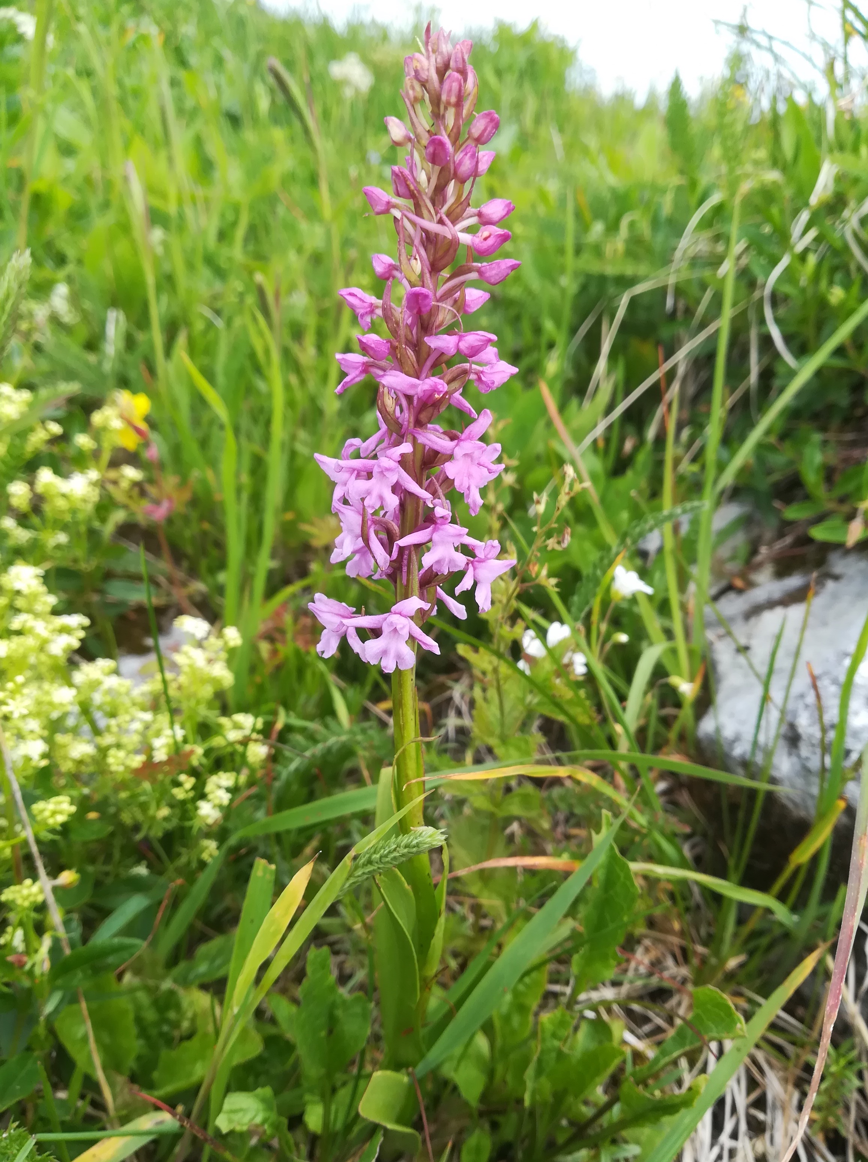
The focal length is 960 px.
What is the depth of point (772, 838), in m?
0.25
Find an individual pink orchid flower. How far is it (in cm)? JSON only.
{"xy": [483, 572], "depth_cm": 16.7}
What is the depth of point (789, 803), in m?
0.24
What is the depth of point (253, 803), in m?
0.24
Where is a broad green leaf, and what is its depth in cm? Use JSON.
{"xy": [514, 961], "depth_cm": 18.1}
